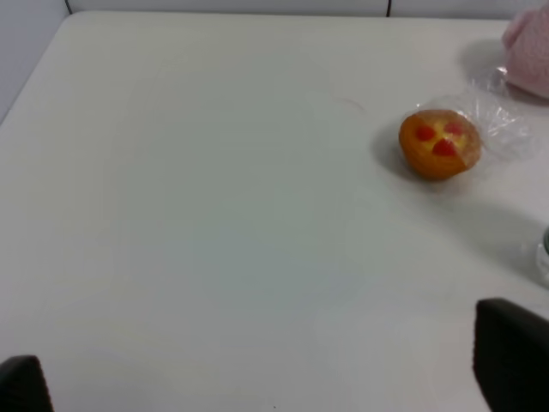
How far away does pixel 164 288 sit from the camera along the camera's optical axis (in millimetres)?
406

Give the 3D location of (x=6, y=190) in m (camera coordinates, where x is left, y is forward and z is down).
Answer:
(0.243, 0.469, -0.016)

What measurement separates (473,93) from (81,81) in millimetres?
421

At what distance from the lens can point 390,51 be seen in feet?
2.016

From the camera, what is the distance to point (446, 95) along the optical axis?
0.556 metres

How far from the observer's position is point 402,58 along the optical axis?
1.987 ft

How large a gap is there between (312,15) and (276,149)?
246 mm

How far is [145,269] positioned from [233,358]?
4.16 inches

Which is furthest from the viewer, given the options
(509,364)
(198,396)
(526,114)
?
(526,114)

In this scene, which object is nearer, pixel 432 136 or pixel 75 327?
pixel 75 327

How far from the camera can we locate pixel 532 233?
0.444 m

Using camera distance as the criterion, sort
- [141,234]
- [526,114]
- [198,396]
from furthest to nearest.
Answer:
1. [526,114]
2. [141,234]
3. [198,396]

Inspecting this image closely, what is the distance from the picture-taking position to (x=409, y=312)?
0.396 m

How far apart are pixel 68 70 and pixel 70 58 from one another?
0.023 m

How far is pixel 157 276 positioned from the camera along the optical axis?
41.3cm

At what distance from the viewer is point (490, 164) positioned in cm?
49.6

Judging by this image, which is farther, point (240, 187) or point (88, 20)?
point (88, 20)

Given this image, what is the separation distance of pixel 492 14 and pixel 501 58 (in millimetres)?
79

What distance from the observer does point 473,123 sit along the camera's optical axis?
1.670 ft

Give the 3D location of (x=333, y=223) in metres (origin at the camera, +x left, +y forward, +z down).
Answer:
(-0.047, 0.450, 0.012)

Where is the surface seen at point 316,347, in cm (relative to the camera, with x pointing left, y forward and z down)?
(-2.7, 37.7, 10.0)

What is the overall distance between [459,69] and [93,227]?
16.83 inches

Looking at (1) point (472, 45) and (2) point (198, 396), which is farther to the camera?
(1) point (472, 45)
